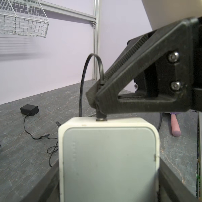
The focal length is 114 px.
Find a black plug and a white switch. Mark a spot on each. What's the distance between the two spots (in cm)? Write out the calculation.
Black plug: pixel (101, 115), depth ~ 8.3 cm
White switch: pixel (109, 157), depth ~ 7.4 cm
Difference in the image plane ~ 2.5 cm
Depth difference = 8.3 - 7.4 = 0.9 cm
Total distance = sqrt(difference in the image plane**2 + depth difference**2) = sqrt(2.5**2 + 0.9**2) = 2.7 cm
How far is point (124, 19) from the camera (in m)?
0.71
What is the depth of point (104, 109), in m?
0.08
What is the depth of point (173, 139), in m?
0.38
